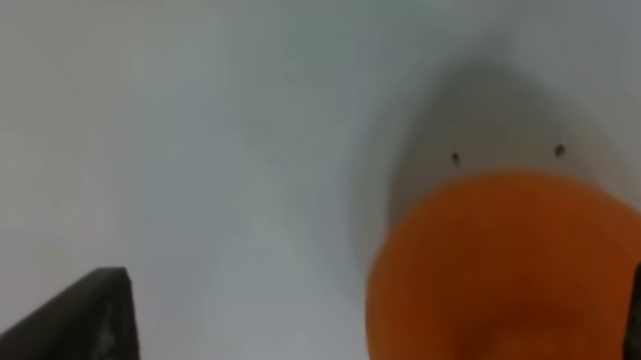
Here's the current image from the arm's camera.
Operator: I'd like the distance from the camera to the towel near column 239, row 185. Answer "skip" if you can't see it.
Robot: skip
Operator: Locate the orange with one point. Answer "skip" if you can't see it.
Robot: column 521, row 296
